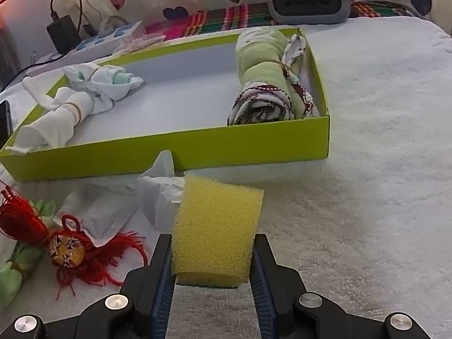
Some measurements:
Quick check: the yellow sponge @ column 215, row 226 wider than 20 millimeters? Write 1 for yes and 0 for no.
1

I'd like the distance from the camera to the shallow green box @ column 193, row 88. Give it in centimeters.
28.1 centimeters

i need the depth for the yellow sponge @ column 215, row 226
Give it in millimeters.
114 millimeters

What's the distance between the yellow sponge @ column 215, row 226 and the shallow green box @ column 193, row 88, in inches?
7.6 inches

